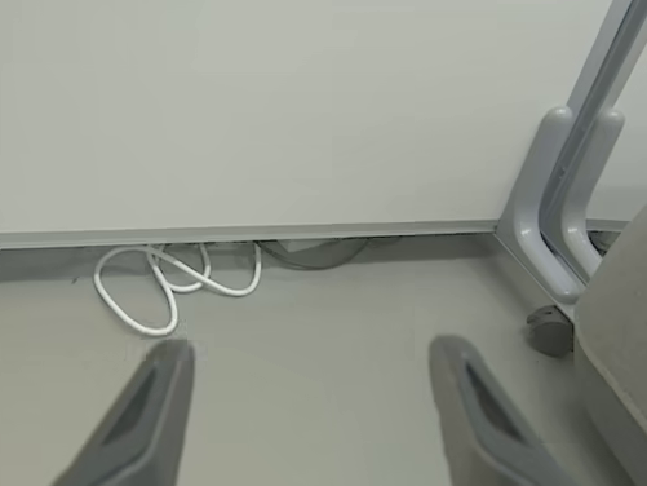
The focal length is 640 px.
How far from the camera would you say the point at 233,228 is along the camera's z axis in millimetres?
740

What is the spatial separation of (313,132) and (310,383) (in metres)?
0.27

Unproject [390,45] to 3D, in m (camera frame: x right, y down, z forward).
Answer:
(0.069, -0.198, 0.659)

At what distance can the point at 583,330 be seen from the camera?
617 mm

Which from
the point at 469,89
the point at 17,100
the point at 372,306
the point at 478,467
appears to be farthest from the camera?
the point at 372,306

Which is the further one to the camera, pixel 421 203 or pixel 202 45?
pixel 421 203

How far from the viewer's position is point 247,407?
0.63 m

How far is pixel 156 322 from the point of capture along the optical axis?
70.1cm

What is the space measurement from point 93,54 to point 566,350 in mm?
615

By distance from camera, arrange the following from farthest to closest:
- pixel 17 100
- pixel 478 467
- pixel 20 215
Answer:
1. pixel 20 215
2. pixel 17 100
3. pixel 478 467

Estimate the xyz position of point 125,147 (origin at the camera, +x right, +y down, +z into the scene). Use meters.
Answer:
(-0.196, -0.094, 0.643)

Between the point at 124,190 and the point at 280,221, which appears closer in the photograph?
the point at 124,190

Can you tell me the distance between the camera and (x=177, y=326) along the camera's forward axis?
0.70 m

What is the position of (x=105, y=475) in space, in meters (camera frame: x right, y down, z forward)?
(-0.027, 0.028, 0.075)

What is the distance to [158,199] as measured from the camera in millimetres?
689

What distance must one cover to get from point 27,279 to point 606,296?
62.0 cm

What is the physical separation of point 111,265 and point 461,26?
47.7 cm

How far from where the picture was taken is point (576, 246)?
2.812 feet

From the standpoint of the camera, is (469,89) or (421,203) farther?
(421,203)

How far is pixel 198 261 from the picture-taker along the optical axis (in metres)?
0.80

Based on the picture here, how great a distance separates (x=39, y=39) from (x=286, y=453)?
0.43 m

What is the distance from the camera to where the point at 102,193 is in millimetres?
666

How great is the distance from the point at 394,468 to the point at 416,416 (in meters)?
0.07
